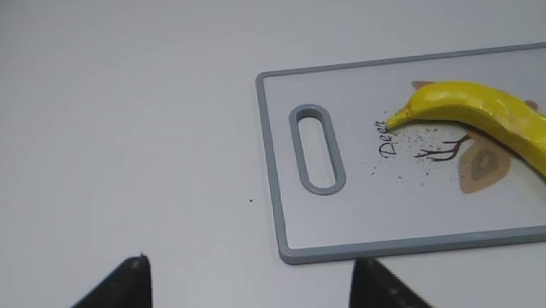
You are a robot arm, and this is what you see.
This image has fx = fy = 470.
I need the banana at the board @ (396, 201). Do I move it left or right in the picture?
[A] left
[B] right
[A]

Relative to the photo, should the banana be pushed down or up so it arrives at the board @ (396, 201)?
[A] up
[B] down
[B]

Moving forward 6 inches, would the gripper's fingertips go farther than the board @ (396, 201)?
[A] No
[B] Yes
[A]

